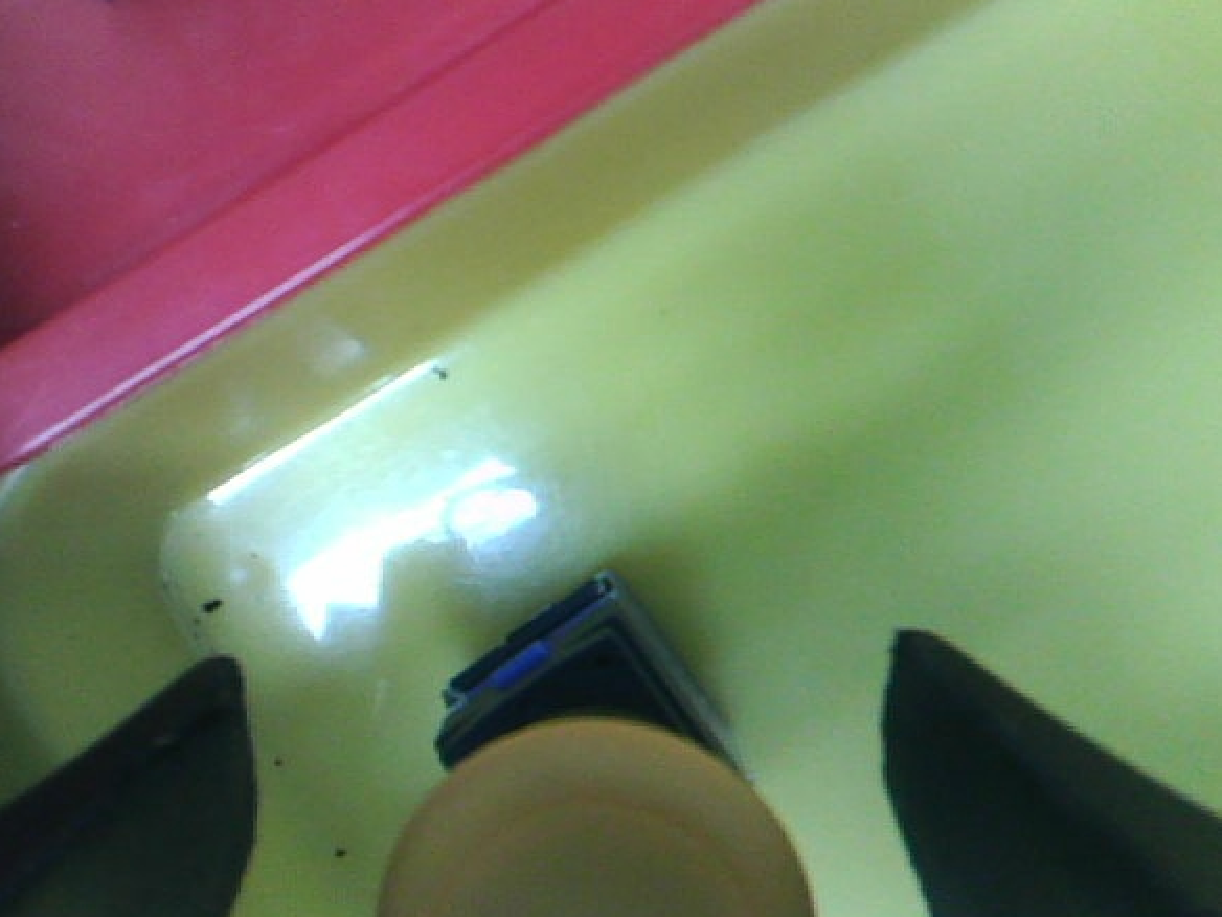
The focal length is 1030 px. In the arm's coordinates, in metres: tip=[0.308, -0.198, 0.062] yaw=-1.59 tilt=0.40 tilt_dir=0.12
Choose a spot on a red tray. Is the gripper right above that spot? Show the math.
Red tray: at (130, 170)
Spot straight below the gripper: (584, 727)
Error right in the picture ≈ -0.072 m
Error up in the picture ≈ 0.078 m
Picture right, in the arm's axes = (cos(yaw), sin(yaw)) = (cos(-1.59), sin(-1.59)) = (-0.019, -1.000)
Picture up, in the arm's axes = (-sin(yaw), cos(yaw)) = (1.000, -0.019)
Move = error right × picture right + error up × picture up = -0.072 × (-0.019, -1.000) + 0.078 × (1.000, -0.019) = (0.079, 0.071) m
Goal = tip + move = (0.308, -0.198) + (0.079, 0.071) = (0.387, -0.127) m
Distance to move = √(0.079² + 0.071²) = 0.106 m
Lined up (within 0.02 m)? 0.106 ≥ 0.02, so no
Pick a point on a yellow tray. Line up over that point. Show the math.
Yellow tray: at (838, 342)
Spot straight below the gripper: (584, 727)
Error right in the picture ≈ 0.039 m
Error up in the picture ≈ 0.049 m
Picture right, in the arm's axes = (cos(yaw), sin(yaw)) = (cos(-1.59), sin(-1.59)) = (-0.019, -1.000)
Picture up, in the arm's axes = (-sin(yaw), cos(yaw)) = (1.000, -0.019)
Move = error right × picture right + error up × picture up = 0.039 × (-0.019, -1.000) + 0.049 × (1.000, -0.019) = (0.048, -0.040) m
Goal = tip + move = (0.308, -0.198) + (0.048, -0.040) = (0.356, -0.238) m
Distance to move = √(0.048² + (-0.040)²) = 0.062 m
Already lined up (within 0.02 m)? 0.062 ≥ 0.02, so no
